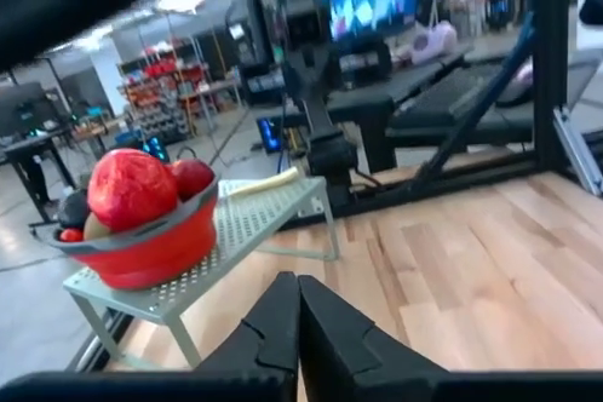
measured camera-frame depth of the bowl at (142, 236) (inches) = 14.0
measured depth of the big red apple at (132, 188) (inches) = 13.7
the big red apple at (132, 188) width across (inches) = 3.3
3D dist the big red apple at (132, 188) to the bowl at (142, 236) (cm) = 4.4
